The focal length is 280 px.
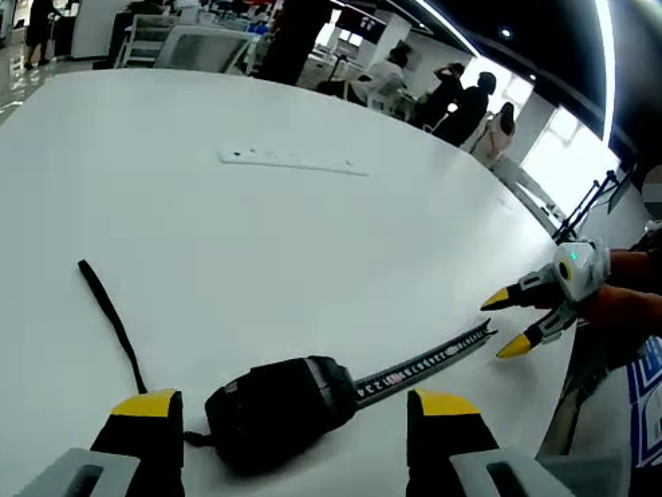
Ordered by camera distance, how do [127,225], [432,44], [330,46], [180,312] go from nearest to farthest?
[180,312]
[127,225]
[330,46]
[432,44]

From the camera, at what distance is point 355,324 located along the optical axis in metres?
0.27

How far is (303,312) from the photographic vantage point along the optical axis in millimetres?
255

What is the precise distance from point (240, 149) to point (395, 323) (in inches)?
13.47

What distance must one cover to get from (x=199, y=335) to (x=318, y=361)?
11.1 centimetres

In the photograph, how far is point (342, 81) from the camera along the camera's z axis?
2.74 metres

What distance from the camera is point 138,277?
200 millimetres

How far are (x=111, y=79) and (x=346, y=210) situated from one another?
672 mm

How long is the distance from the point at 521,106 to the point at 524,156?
98.8cm

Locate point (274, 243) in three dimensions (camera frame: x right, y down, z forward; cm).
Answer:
(-6.1, -0.6, 30.0)

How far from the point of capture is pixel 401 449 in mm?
192

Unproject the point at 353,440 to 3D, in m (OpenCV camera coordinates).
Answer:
(0.021, 0.150, 0.186)

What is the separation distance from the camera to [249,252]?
27.6 centimetres

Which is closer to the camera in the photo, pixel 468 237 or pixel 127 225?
pixel 127 225

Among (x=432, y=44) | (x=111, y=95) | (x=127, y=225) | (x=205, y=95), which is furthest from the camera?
(x=432, y=44)

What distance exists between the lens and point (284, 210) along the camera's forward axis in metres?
0.35

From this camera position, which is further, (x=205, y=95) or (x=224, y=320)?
(x=205, y=95)

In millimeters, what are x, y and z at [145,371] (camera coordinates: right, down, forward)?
(-129, 87, 154)

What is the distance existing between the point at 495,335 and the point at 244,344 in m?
0.36

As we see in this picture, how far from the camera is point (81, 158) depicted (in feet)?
0.83

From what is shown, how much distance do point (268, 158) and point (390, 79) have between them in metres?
2.84

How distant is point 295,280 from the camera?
0.909ft
